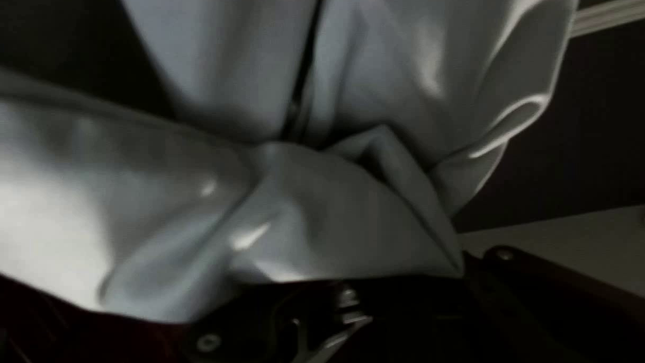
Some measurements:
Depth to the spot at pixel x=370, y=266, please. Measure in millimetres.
about 104 mm
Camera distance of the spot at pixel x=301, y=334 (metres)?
about 0.105 m
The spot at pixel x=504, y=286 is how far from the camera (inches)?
about 3.8 in
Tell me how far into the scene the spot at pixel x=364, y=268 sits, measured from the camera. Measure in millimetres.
about 104 mm
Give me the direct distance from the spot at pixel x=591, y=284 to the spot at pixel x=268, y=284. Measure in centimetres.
about 8.8 cm
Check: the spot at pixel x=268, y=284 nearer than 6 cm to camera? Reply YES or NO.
NO
